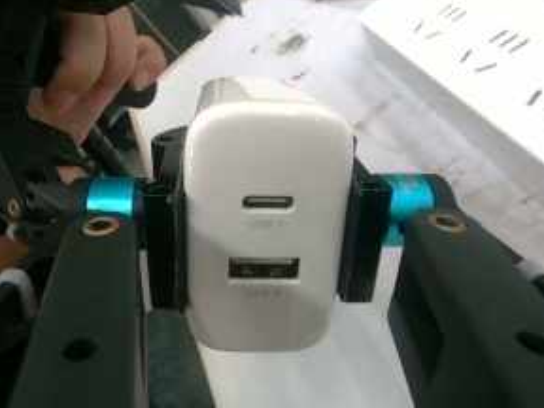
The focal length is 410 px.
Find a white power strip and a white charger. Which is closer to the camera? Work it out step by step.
White power strip: pixel (493, 27), depth ≈ 18.2 cm
White charger: pixel (269, 148), depth ≈ 7.6 cm
Comparison: 7.6 < 18.2
Closer: white charger
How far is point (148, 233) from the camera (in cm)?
8.3
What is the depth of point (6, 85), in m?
0.149
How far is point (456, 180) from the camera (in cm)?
18.1
